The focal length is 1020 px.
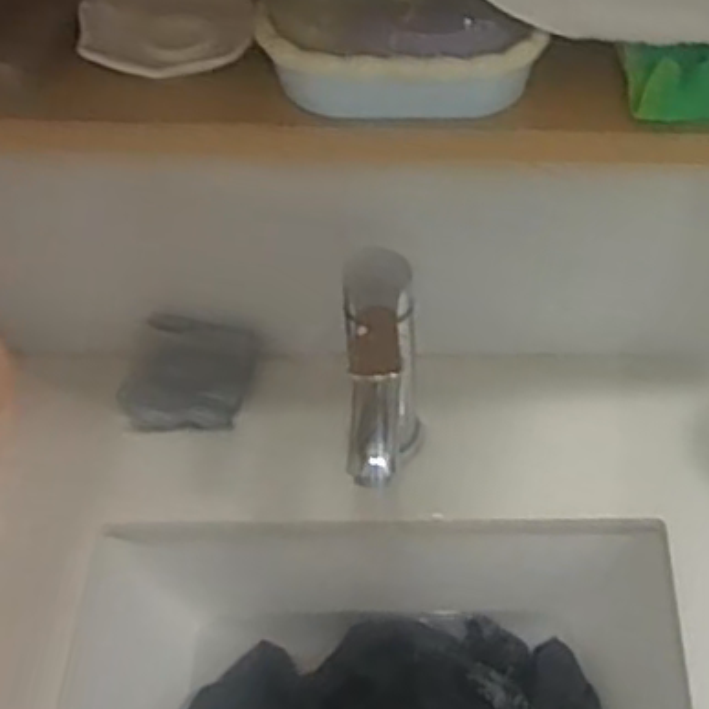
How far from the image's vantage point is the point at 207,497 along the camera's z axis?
2.399 ft

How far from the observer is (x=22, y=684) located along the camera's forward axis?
2.197 ft

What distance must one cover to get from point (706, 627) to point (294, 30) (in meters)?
0.463

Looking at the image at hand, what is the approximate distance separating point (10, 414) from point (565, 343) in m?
0.405

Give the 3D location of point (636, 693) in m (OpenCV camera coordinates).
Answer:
(0.195, 0.234, 0.686)

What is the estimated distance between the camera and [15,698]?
66.5 cm

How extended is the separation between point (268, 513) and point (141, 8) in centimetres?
34.7

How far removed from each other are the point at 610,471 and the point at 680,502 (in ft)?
0.178

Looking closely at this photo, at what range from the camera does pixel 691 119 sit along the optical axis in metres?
0.480

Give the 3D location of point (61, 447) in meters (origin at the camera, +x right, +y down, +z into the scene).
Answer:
(-0.200, 0.065, 0.747)

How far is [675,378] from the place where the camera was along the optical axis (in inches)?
30.18

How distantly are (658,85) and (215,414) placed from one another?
1.353 feet

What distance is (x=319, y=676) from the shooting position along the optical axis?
2.571 ft

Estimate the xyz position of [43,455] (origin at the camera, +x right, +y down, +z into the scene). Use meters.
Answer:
(-0.211, 0.069, 0.744)

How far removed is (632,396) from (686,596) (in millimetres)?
157

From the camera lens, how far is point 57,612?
695mm

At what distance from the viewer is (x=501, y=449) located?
747mm

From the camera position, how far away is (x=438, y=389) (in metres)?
0.772
